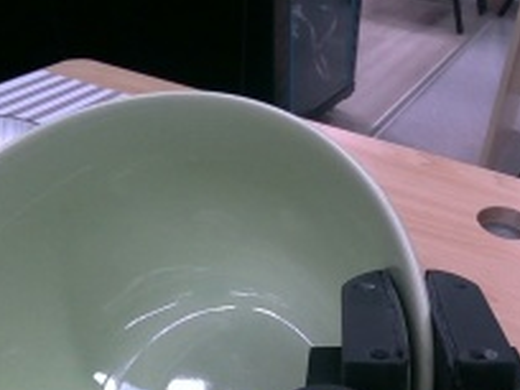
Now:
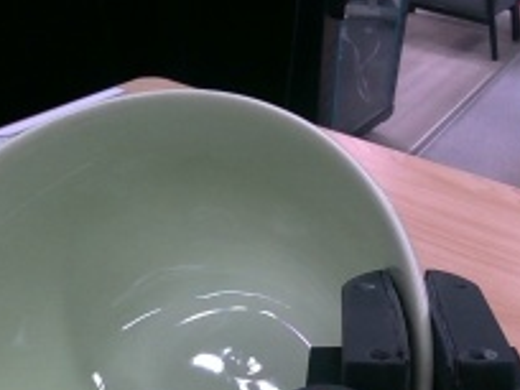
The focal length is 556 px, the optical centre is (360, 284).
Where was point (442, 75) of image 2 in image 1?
[406, 50]
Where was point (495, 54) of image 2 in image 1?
[460, 28]
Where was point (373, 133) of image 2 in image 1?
[335, 111]
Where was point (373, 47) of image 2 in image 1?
[329, 24]
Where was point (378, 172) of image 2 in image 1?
hidden
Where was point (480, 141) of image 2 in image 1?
[442, 115]
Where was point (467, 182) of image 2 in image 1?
[373, 147]
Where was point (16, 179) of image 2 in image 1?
moved
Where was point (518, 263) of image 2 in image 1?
[408, 219]
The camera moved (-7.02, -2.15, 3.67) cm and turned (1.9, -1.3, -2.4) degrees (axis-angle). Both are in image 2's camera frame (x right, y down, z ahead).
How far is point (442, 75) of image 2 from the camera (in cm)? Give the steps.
Match in image 1: (406, 50)
Lens distortion: small
With the camera's turn undone = (406, 50) rotated by (-1.9, 1.3, 2.4) degrees = (427, 73)
Shift in x = 427 - 442 = -15 px
Pixels from centre = 427 - 360 = 67 px
Depth = (focal length × move right - pixels from centre × move ahead) / shift = (556 × (-7.02) - 67 × 3.67) / (-15) = (-3903.12 - 245.89) / (-15) = -4149.01 / (-15) = 276.6 cm
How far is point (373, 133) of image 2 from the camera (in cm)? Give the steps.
Match in image 1: (335, 111)
Lens distortion: small
With the camera's turn undone = (335, 111) rotated by (-1.9, 1.3, 2.4) degrees = (355, 130)
Shift in x = 355 - 373 = -18 px
Pixels from centre = 355 - 360 = -5 px
Depth = (focal length × move right - pixels from centre × move ahead) / shift = (556 × (-7.02) - (-5) × 3.67) / (-18) = (-3903.12 - (-18.35)) / (-18) = -3884.77 / (-18) = 215.8 cm
